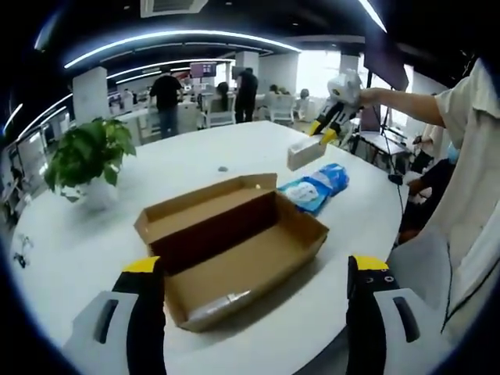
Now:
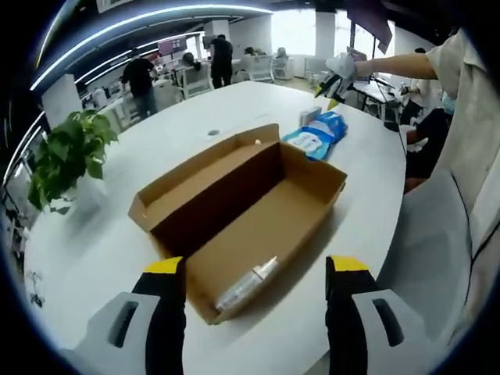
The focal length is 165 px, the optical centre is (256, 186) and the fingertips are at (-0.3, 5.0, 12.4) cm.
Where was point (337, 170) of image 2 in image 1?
[321, 224]
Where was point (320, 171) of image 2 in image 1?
[306, 223]
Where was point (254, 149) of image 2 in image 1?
[252, 193]
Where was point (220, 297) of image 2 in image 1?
[194, 312]
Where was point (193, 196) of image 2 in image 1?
[193, 223]
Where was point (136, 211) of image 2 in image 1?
[140, 224]
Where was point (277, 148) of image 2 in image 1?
[272, 196]
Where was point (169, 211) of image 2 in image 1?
[170, 231]
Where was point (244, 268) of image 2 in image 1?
[220, 293]
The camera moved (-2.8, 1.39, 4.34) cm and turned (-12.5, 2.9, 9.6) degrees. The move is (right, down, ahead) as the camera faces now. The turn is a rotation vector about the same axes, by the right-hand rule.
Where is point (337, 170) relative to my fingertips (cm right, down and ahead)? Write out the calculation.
Same point in image 1: (321, 224)
Lens distortion: too large to triangulate
Depth by eye: about 25.5 cm
Right of the camera: about 13.8 cm
Down from the camera: about -2.6 cm
From the fingertips = (right, down, depth) - fingertips = (13.8, -2.6, 25.5) - (-0.3, 5.0, 12.4) = (14.1, -7.6, 13.1) cm
Between the fingers? no
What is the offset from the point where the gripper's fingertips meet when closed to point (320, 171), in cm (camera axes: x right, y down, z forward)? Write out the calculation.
Same point in image 1: (306, 223)
Lens distortion: small
Corrected for the turn = (306, 223) rotated by (12.5, -2.9, -9.6) degrees = (298, 178)
Shift in x = 298 - 320 = -22 px
Pixels from centre = 298 - 256 = 42 px
Depth = (focal length * move right - pixels from centre * move ahead) / shift = (165 * (-2.8) - 42 * 4.34) / (-22) = (-462 - 182.28) / (-22) = -644.28 / (-22) = 29.3 cm
Right of the camera: about 12.1 cm
Down from the camera: about -2.7 cm
From the fingertips = (right, down, depth) - fingertips = (12.1, -2.7, 29.3) - (-0.3, 5.0, 12.4) = (12.4, -7.7, 16.9) cm
Between the fingers? no
